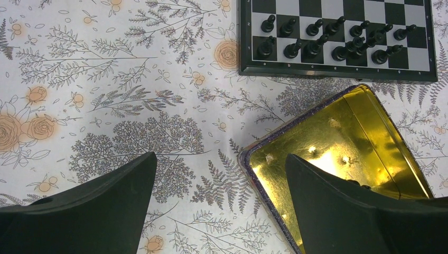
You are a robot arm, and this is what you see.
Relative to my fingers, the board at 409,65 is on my right.
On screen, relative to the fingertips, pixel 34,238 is lower.
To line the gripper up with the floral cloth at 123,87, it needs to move 0.121 meters left.
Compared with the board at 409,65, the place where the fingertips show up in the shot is lower.
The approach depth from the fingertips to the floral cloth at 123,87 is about 0.134 meters.
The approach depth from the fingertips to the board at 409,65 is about 0.186 meters.
